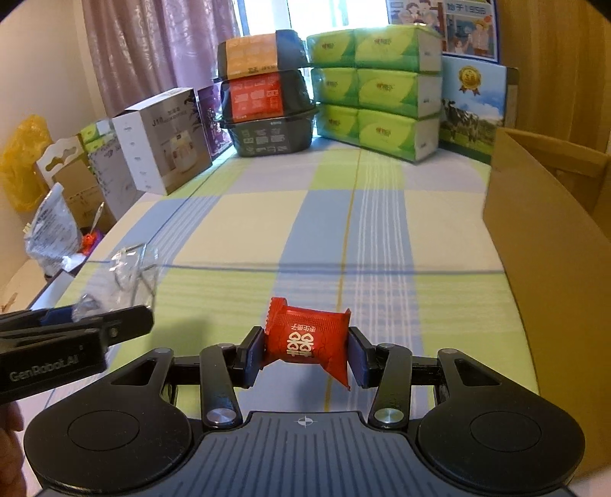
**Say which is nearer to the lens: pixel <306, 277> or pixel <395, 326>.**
pixel <395, 326>

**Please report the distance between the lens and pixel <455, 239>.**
311mm

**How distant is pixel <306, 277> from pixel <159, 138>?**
388mm

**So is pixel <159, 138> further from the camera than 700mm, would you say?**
no

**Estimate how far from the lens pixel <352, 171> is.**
473mm

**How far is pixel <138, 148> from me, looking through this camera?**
452mm

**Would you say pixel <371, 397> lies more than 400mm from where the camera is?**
no

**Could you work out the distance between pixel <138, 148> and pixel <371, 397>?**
551mm

